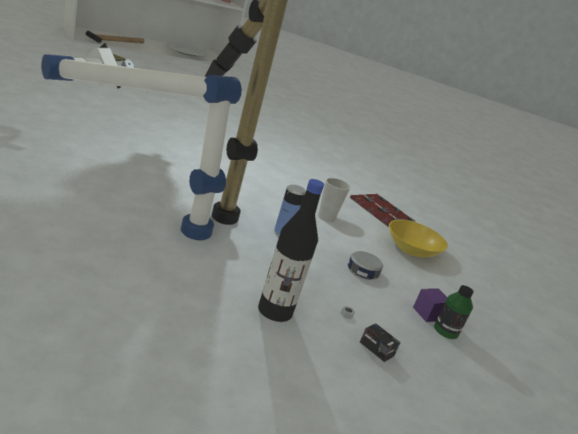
What is the distance between the camera and the block at pixel 429,304? In centimetres, please. No need to be exact. Leave out the unit. 129
So how far is the bowl at pixel 416,238 from the cup at pixel 332,198? In centimetres, please. No need to be exact. Leave out the unit. 29
For my depth test, please say which of the cup at pixel 332,198 and pixel 44,395 is the farther object. cup at pixel 332,198
how far away is the block at pixel 429,304 from the box at pixel 380,342
In centimetres, please. No need to be exact. Leave out the unit. 22
I'm trying to figure out if the bowl at pixel 416,238 or the box at pixel 380,342 is closer to the camera. Which? box
Estimate the distance from the camera to pixel 200,293. In centimetres, please. No need to be exact. Leave out the unit. 116
